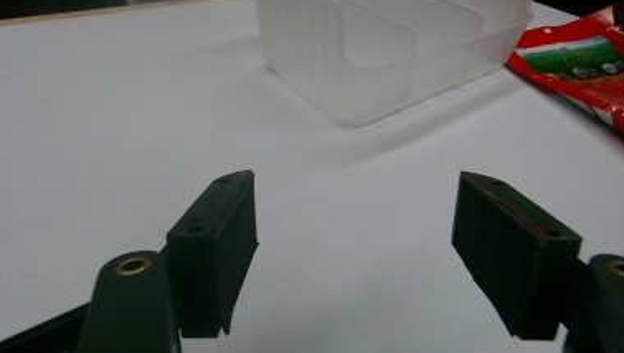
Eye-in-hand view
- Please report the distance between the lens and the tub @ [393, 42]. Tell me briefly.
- About 10.2 inches from the camera.
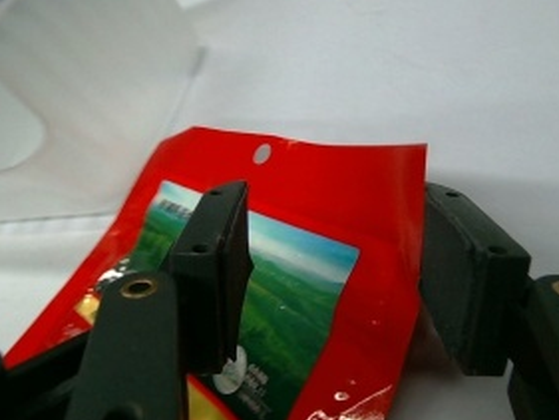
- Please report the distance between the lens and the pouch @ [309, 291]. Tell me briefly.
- About 4.3 inches from the camera.
